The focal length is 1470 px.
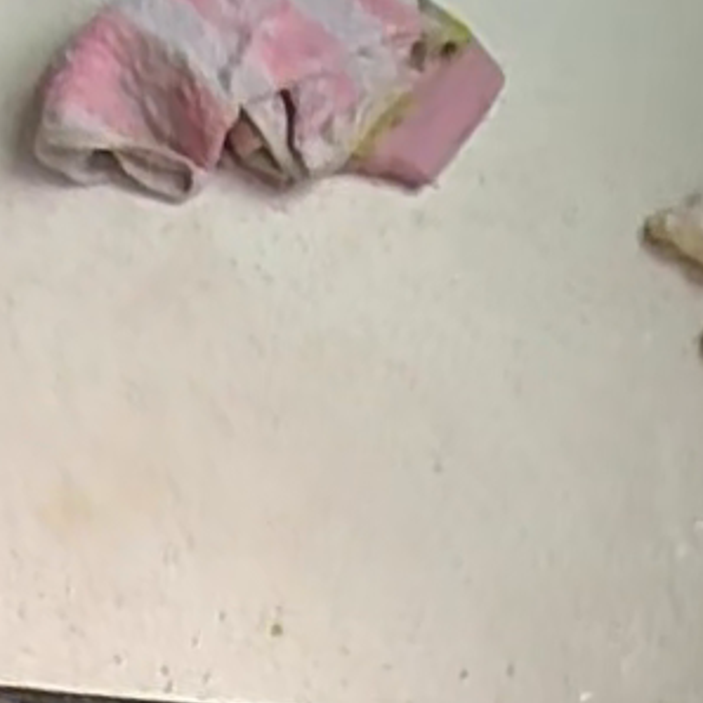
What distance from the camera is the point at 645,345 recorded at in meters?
0.516

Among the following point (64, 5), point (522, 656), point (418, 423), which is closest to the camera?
point (522, 656)

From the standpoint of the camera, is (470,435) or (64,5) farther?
(64,5)

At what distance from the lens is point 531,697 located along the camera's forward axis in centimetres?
44.2

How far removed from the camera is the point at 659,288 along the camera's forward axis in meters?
0.530

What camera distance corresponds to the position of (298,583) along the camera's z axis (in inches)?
17.95

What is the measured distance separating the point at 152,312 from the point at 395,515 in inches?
4.52

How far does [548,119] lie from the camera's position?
57.0cm

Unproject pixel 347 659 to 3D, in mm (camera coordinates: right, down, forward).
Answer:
(-1, 93, 442)

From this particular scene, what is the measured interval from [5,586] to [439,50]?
10.18 inches

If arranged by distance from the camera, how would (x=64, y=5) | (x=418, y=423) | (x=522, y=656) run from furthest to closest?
(x=64, y=5) > (x=418, y=423) > (x=522, y=656)

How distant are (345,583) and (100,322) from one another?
0.130 metres

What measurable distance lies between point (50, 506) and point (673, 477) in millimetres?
205

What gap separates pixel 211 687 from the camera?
43.5 centimetres

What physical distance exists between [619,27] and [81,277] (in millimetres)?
259

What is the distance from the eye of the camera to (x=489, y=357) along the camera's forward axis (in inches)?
20.07

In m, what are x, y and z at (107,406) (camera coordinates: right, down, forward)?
(-0.081, 0.018, 0.488)

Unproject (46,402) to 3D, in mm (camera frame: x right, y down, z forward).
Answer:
(-102, 17, 491)

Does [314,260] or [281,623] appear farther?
[314,260]

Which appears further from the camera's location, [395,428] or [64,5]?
[64,5]

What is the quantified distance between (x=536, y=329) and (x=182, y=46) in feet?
0.514

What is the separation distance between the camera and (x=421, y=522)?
47.1 centimetres

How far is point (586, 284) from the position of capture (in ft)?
1.733
